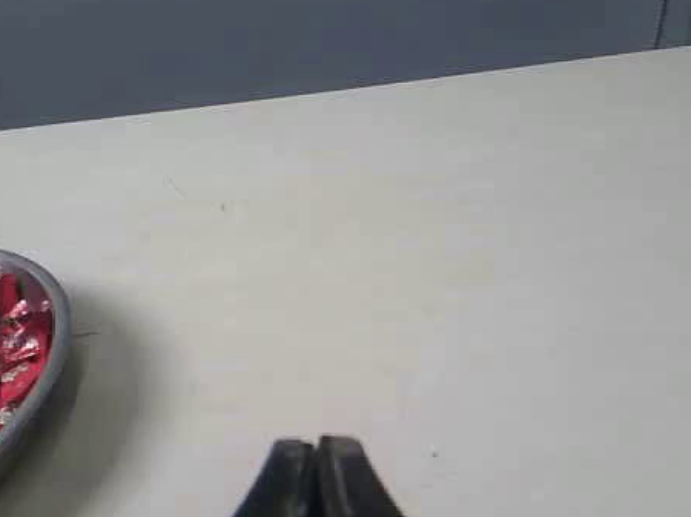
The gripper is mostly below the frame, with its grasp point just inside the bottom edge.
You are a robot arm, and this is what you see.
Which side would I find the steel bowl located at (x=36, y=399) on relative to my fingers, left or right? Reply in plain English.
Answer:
I'd say left.
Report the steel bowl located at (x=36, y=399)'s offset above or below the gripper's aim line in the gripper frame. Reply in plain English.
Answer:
Move the gripper 0.090m down.
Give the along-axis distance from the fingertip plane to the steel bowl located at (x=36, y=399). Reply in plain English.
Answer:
About 0.196m along the axis.
